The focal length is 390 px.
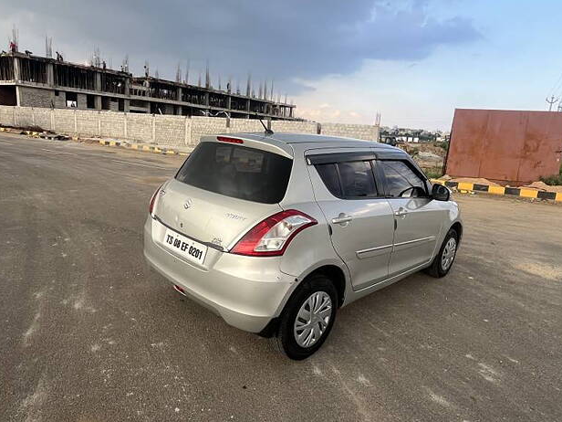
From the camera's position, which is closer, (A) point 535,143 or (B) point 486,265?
(B) point 486,265

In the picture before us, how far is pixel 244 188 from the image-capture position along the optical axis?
9.48 ft

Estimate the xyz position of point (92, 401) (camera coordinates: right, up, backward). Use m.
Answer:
(-1.16, -1.17, -2.37)

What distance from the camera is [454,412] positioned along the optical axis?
2477 millimetres

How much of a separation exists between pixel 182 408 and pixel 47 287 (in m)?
2.36

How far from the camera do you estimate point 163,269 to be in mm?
3183

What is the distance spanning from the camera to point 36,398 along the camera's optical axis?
2.37 meters

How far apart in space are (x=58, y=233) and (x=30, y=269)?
1519mm

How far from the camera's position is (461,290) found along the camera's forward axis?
4469mm

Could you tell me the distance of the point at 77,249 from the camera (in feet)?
16.5

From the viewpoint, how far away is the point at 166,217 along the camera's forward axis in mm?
3184

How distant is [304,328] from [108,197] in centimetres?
680

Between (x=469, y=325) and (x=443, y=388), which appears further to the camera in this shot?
(x=469, y=325)

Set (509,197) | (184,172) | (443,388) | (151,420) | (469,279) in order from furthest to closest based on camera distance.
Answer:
1. (509,197)
2. (469,279)
3. (184,172)
4. (443,388)
5. (151,420)

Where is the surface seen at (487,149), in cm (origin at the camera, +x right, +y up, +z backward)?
(763, 227, -1422)

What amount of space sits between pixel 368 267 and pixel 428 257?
4.30ft

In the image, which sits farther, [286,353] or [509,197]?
[509,197]

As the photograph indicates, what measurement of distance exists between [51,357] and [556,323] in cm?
446

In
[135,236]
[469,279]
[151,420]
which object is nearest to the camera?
[151,420]

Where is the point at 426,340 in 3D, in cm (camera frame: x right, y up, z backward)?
(126, -112, -333)

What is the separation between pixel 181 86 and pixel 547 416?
7376 centimetres

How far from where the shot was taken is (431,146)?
43664mm

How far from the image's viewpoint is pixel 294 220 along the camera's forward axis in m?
2.69
